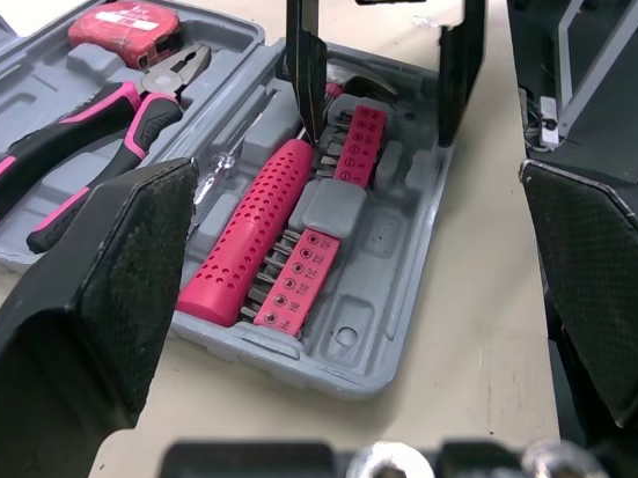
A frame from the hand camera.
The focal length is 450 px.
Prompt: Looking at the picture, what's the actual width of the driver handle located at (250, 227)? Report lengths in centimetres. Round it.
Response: 2 centimetres

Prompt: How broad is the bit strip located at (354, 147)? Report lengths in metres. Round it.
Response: 0.02 metres

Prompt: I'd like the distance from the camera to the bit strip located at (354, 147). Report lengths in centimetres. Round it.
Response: 22 centimetres

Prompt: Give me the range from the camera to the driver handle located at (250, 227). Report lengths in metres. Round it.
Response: 0.18 metres

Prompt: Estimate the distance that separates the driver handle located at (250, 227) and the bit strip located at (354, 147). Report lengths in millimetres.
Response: 70 millimetres

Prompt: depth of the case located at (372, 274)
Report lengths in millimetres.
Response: 188 millimetres

